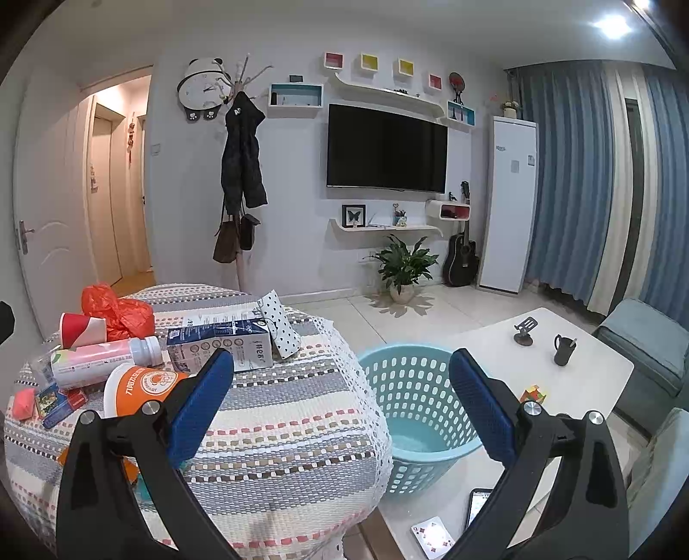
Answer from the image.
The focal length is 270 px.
[request] Would you say the point at (415, 399) sits under 0.7 feet away from the camera?
[reply] No.
[request] What's the z-distance of the point at (451, 101) from the camera? In feet, please. A rough figure will do.
[reply] About 6 feet from the camera.
[request] Estimate the camera's range to the point at (546, 229). In feet, please. A rough figure will do.
[reply] Around 7 feet.
